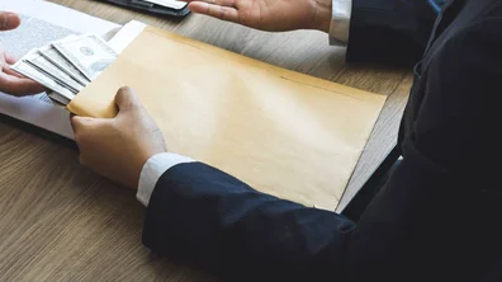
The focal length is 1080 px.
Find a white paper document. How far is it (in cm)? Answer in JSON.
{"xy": [18, 46], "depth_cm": 118.8}
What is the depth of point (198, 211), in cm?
100.5
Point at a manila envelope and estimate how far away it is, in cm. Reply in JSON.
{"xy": [242, 116], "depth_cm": 109.1}
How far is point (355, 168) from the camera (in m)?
1.059
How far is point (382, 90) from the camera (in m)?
1.154
